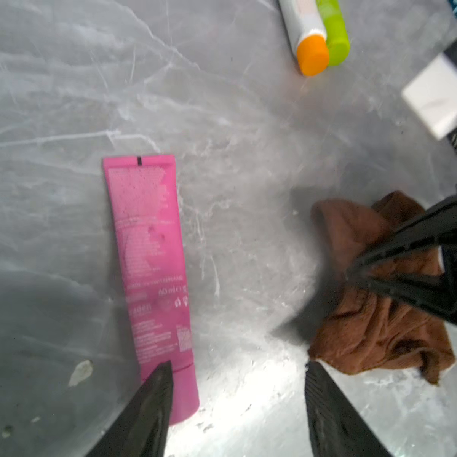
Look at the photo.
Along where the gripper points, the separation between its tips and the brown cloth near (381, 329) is 2.7 in.
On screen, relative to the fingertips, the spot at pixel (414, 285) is higher.
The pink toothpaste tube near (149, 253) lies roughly 3.6 in from the fingertips.
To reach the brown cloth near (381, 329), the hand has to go right.
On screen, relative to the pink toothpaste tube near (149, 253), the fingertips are lower.
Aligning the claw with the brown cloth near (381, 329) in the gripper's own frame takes 3.7 in to the right and 2.0 in down.
